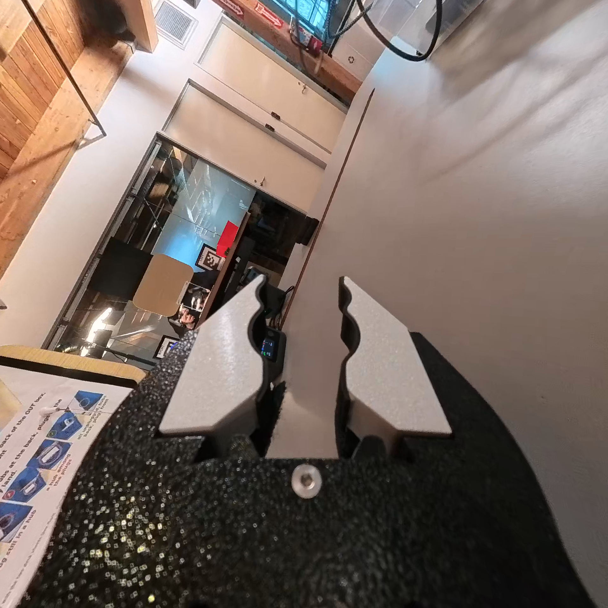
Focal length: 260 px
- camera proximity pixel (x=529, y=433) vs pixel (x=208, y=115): pixel (x=529, y=433)
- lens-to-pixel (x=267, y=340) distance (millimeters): 377
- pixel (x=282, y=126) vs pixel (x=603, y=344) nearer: pixel (x=603, y=344)
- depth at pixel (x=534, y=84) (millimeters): 158
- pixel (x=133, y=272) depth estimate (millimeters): 1418
